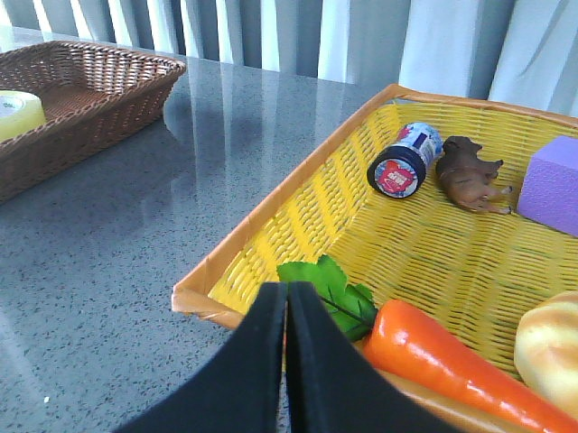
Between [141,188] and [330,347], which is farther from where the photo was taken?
[141,188]

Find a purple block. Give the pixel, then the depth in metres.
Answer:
(556, 186), 0.367 metres

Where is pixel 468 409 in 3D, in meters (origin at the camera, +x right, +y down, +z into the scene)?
(0.070, 0.079, 0.174)

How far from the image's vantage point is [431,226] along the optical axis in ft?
1.27

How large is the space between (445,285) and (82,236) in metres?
0.30

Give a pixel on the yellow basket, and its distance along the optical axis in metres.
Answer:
[271, 208], 0.293 metres

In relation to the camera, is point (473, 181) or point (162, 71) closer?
point (473, 181)

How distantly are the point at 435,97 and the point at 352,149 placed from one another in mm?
144

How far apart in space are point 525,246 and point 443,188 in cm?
8.8

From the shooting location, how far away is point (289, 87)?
0.69 m

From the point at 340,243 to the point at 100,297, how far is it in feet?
0.62

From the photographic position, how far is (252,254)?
274 mm

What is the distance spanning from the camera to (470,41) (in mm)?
600

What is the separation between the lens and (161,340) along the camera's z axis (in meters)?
0.30

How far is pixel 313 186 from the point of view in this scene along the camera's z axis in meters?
0.34

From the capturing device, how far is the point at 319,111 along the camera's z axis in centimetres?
61.8

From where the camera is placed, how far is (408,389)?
7.14 inches

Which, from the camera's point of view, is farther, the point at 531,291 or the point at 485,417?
the point at 531,291

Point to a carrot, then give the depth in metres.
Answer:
(452, 364), 0.219 metres

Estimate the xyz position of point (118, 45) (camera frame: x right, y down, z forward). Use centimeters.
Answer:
(-33.4, -32.1, 89.5)
